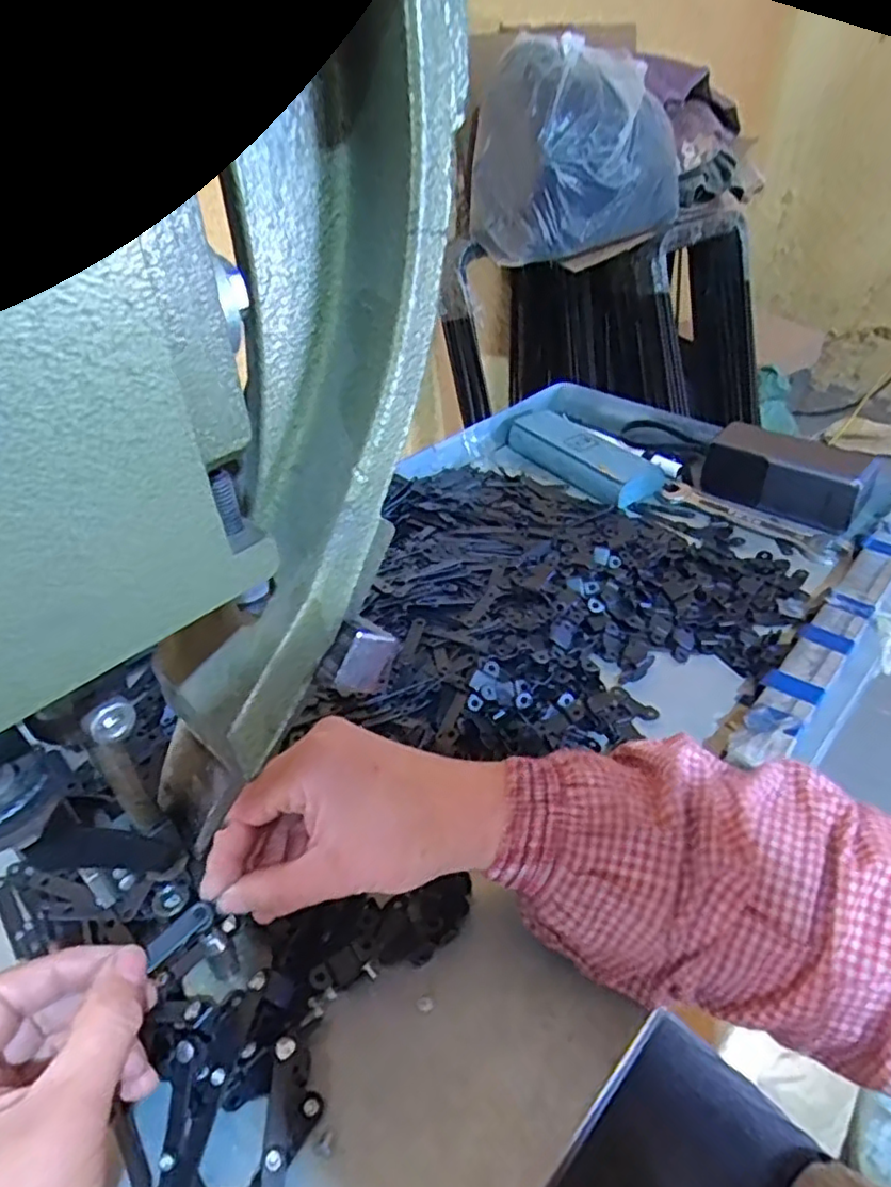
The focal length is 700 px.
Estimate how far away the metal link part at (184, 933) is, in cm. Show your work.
Edge pixels: (146, 960), (213, 907)
True size ~ 3.5 cm
Apparent size = sqrt((213 - 146)**2 + (960 - 907)**2) = 85 px
Distance from the camera = focal length * true size / apparent size = 700 * 3.5 / 85 = 28.8 cm
